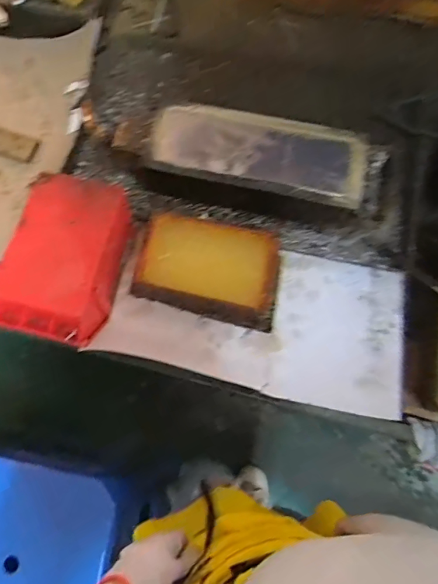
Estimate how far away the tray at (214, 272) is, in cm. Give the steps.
Endpoints: (140, 252), (278, 285)
Actual size: about 22.0 cm
Apparent size = sqrt((278 - 140)^2 + (285 - 252)^2) = 142 px
Focal length: about 430 px
Distance from the camera = focal length * actual size / apparent size = 430 * 22.0 / 142 = 66.6 cm
